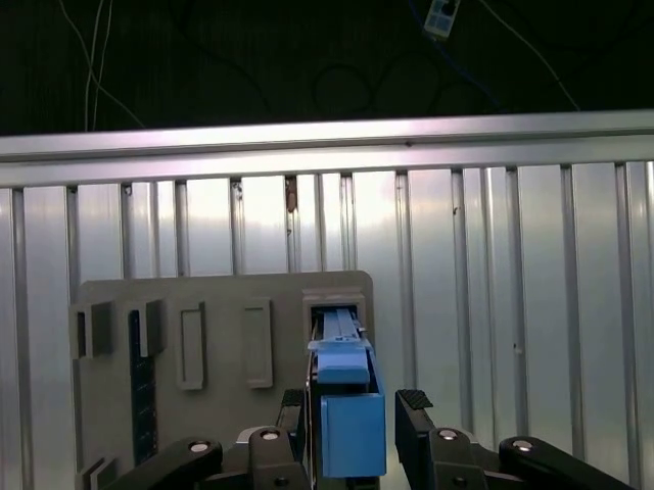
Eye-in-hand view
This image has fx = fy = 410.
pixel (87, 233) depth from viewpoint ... 11 inches
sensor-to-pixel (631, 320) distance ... 11 inches
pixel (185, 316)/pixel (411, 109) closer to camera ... Pixel (185, 316)
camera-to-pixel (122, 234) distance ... 11 inches
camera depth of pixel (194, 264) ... 11 inches
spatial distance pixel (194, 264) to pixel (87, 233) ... 3 inches
